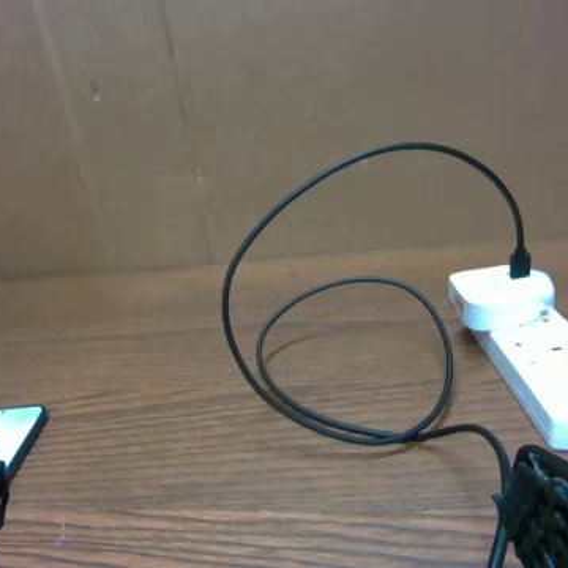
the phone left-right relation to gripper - Left.
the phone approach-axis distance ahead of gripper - 24cm.
